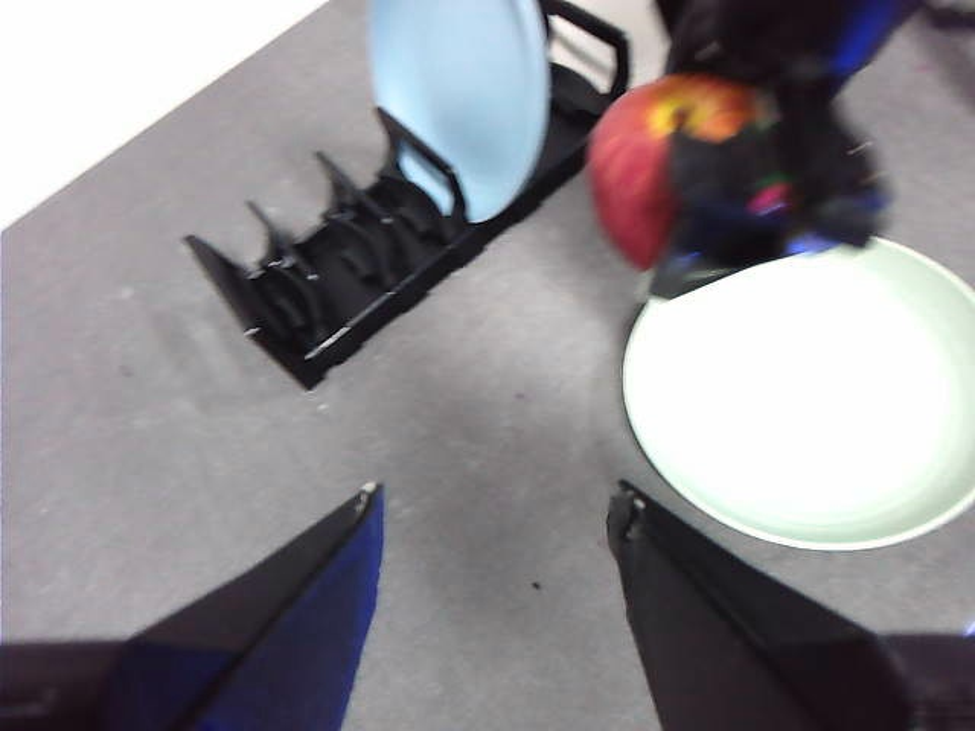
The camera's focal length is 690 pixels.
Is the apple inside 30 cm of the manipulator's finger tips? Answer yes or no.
yes
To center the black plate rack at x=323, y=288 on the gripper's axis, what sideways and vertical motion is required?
Move 13.5 cm left and 5.8 cm down.
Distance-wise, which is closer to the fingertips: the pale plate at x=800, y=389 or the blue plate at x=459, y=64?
Go with the pale plate.
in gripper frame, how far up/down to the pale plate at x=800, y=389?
Go 8.4 cm down.
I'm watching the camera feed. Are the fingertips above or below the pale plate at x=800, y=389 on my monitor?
In the frame, the fingertips are below the pale plate at x=800, y=389.
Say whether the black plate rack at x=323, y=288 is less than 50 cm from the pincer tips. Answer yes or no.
yes
